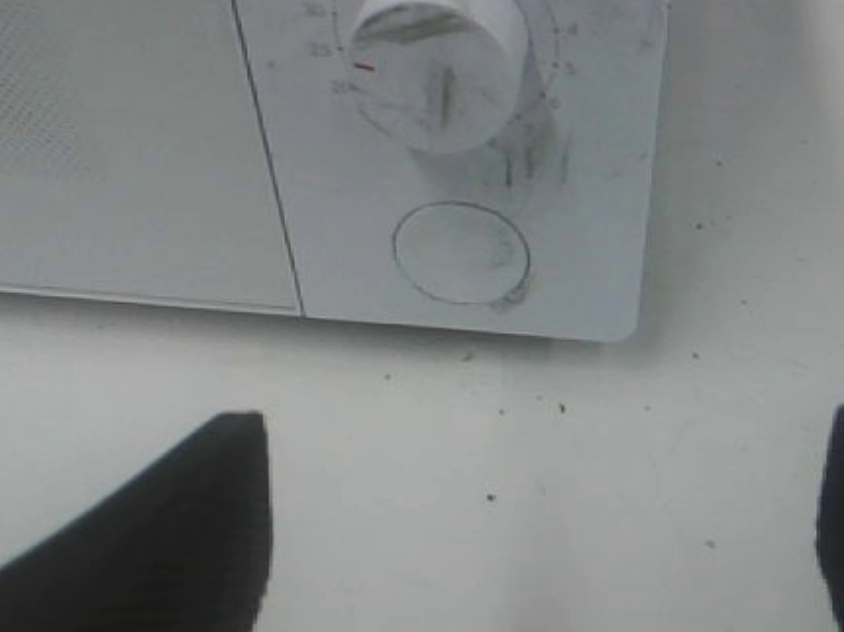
Does the white round plastic dial near column 438, row 38 have to shift right to be in line with the gripper, which stays put? Yes
In this frame, does nudging the round button near column 460, row 252 right put more distance between it and the gripper? No
Hey, in this wrist-cam shot, is the white round plastic dial near column 438, row 38 down or up from the round button near column 460, row 252? Up
